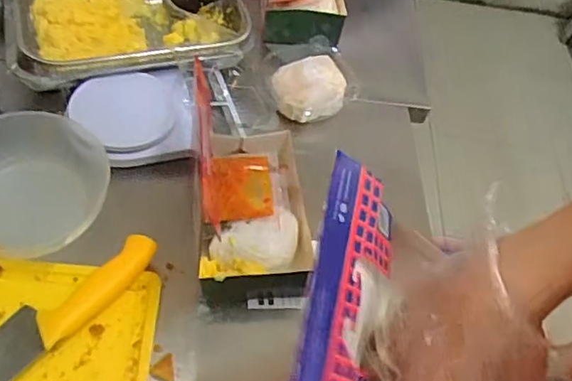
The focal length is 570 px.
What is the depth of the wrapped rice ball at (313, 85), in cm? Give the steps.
Edge pixels: (270, 87), (347, 87)
Actual size ~ 9.6 cm
Apparent size = 347 - 270 = 77 px
Distance from the camera = focal length * actual size / apparent size = 570 * 9.6 / 77 = 71.1 cm
